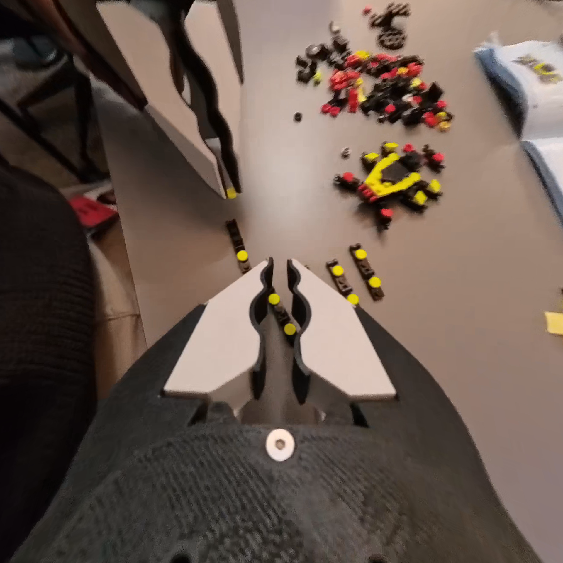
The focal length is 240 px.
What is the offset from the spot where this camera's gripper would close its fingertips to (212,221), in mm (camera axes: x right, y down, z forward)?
(-58, -35, 43)

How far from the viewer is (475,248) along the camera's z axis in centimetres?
19.5

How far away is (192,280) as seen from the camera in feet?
0.594

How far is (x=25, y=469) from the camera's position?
4.77 inches

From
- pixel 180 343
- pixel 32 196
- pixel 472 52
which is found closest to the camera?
pixel 180 343

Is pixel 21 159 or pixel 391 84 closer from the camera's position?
pixel 391 84

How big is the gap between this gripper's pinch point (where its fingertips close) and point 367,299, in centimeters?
7.7

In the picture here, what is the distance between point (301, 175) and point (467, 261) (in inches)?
6.13

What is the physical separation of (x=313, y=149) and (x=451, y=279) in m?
0.164

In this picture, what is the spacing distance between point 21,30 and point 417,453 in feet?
1.327

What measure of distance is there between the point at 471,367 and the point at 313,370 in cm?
16.2

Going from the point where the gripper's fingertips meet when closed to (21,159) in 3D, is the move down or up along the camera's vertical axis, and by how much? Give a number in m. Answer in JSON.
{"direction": "up", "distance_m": 0.500}

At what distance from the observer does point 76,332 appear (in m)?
0.150

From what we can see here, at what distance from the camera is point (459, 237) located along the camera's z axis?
0.197m

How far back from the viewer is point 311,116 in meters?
0.233

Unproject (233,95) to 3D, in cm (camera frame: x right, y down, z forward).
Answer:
(-3.1, -11.8, 15.1)

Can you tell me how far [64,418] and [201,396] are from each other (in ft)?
0.444

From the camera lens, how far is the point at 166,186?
20.5 centimetres

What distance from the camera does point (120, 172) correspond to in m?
0.207

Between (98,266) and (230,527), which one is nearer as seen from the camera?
(230,527)

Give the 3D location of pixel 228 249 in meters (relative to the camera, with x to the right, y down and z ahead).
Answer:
(-0.042, -0.026, 0.190)

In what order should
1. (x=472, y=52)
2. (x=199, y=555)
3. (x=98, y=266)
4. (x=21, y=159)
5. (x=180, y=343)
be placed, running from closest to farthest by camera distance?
(x=199, y=555)
(x=180, y=343)
(x=98, y=266)
(x=472, y=52)
(x=21, y=159)

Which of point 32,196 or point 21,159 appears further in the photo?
point 21,159

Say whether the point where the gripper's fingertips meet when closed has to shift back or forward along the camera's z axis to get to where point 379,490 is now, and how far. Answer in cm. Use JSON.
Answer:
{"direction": "back", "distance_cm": 10.9}

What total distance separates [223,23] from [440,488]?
0.225 meters

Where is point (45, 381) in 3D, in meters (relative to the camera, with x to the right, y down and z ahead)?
(-0.126, 0.054, 0.127)

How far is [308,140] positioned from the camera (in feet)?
0.735
